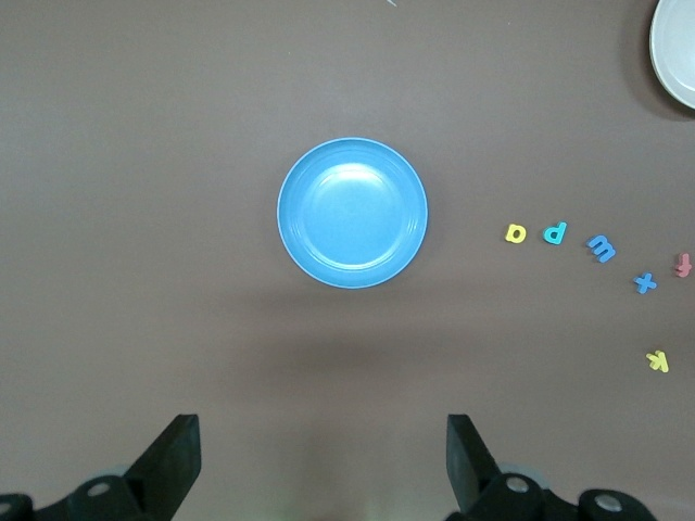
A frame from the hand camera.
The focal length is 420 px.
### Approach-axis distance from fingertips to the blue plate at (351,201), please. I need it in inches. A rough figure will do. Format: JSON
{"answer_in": 16}

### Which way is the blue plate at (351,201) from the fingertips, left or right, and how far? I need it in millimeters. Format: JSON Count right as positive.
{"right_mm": 10}

